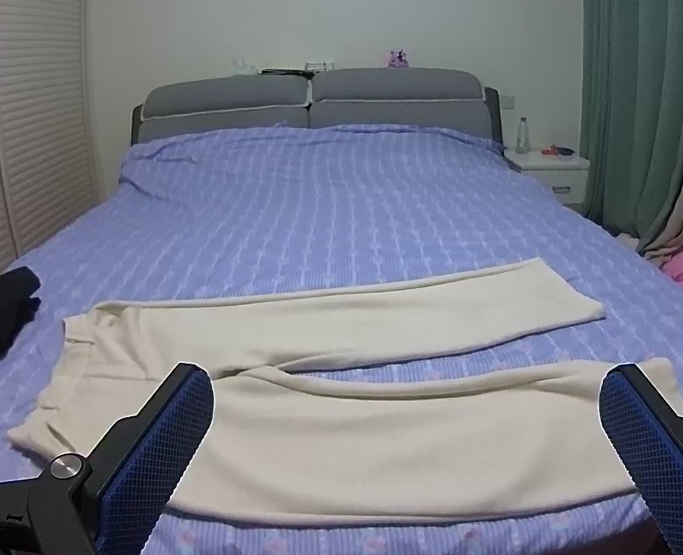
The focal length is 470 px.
Query: How far is the cream fabric pants near column 399, row 443 from me, looking through this camera?
Result: 51 centimetres
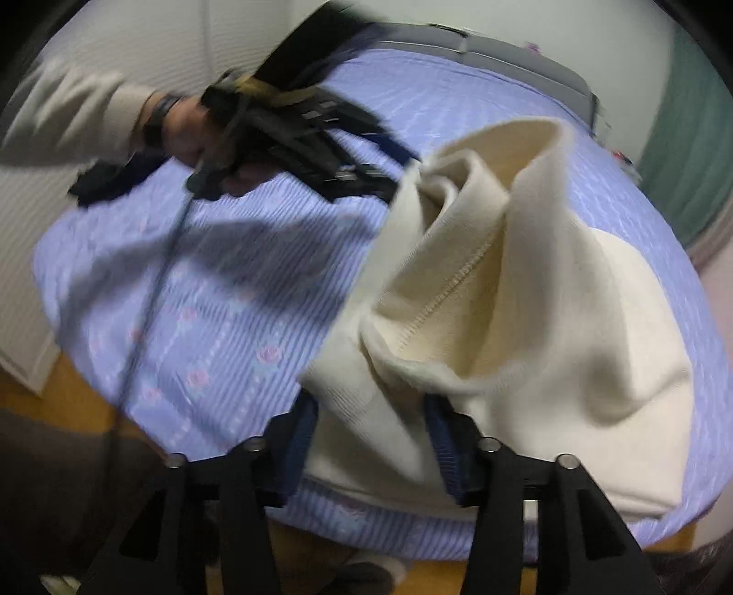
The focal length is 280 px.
Query: How far is point column 229, row 94 from me, looking through this camera?
Result: 13 centimetres
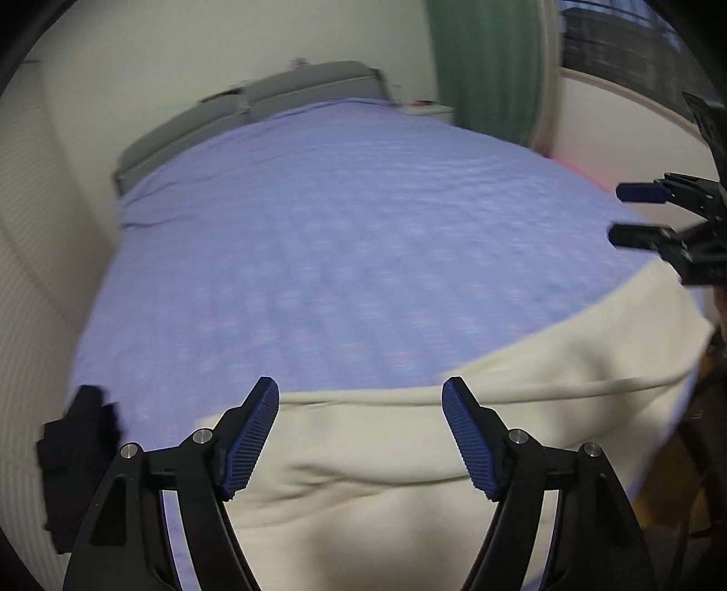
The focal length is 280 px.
Query: How far is the cream pants near column 455, row 463 from me, looking through this camera?
Result: 25 centimetres
